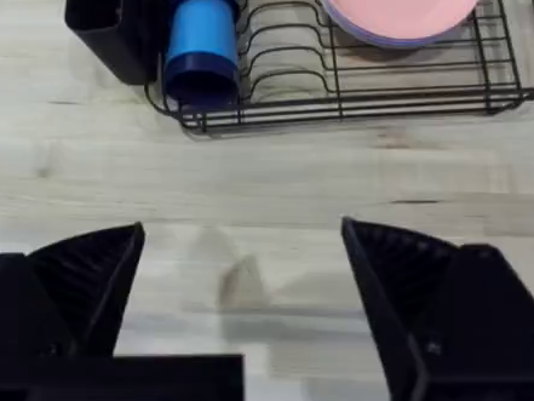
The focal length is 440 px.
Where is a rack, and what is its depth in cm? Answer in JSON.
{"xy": [319, 76], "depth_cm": 50.2}
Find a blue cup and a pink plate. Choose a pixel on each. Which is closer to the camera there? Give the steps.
Blue cup: at (202, 61), depth ≈ 40.9 cm
Pink plate: at (405, 9), depth ≈ 48.0 cm
Compare the depths: 40.9 < 48.0
Closer: blue cup
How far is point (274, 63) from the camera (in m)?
0.51
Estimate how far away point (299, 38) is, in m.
0.52
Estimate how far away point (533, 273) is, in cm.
44.4
